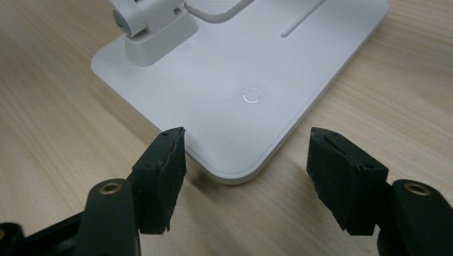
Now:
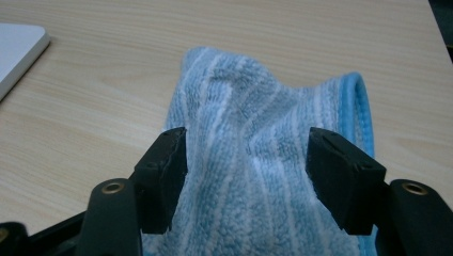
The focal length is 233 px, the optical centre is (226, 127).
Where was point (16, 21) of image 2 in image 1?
out of view
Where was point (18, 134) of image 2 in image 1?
hidden
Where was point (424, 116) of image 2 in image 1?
out of view
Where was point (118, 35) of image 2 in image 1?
[415, 19]
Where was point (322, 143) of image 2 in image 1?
on the gripper
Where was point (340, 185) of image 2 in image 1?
on the gripper
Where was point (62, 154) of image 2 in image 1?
hidden
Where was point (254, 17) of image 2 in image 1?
out of view
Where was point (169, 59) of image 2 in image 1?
out of view
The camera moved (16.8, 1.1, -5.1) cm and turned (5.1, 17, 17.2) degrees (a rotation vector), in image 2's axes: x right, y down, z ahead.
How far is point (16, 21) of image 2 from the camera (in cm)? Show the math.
Same point in image 1: out of view, so can't triangulate
Depth ≈ 26.2 cm
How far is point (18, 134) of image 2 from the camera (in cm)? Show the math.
Same point in image 1: hidden, so can't triangulate
Depth ≈ 17.0 cm
